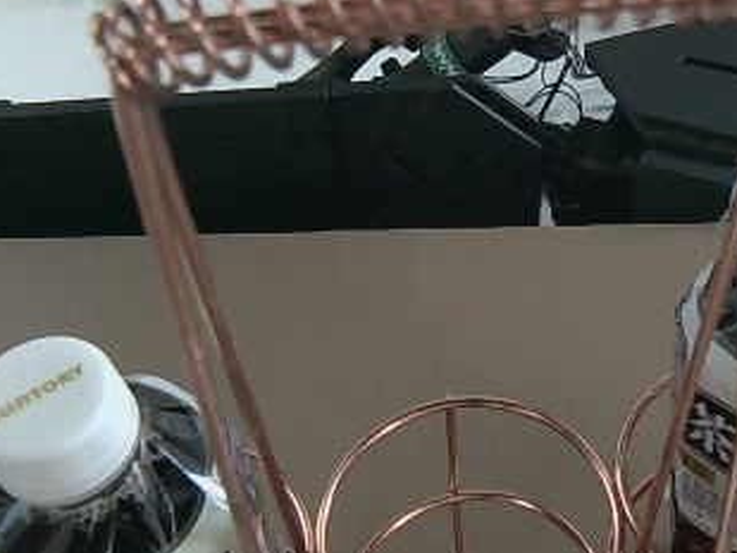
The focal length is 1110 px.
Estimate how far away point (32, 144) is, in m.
0.555
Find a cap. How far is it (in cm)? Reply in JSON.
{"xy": [51, 413], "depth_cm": 22.0}
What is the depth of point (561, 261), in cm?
53.4
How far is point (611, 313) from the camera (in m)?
0.512
